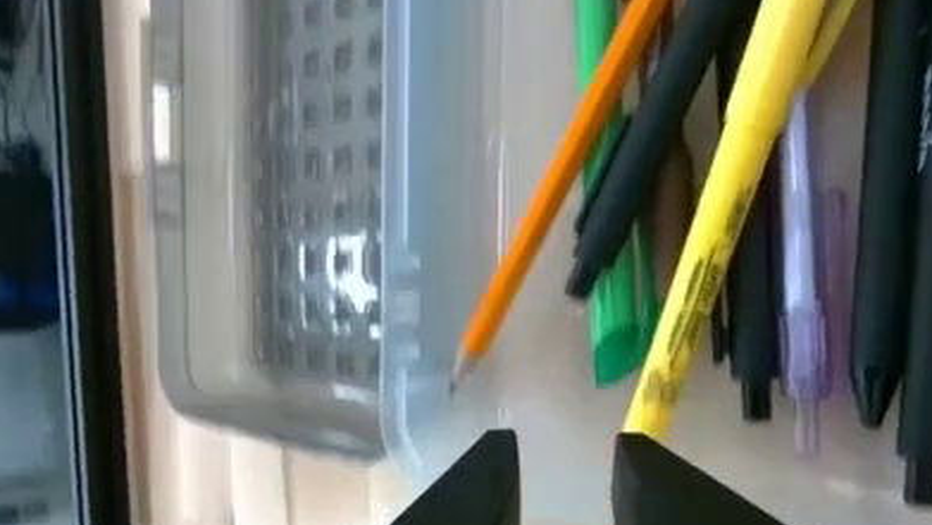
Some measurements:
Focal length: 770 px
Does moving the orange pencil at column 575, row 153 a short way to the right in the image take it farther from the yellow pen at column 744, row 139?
no
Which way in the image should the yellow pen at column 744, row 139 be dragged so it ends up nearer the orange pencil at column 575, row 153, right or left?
left
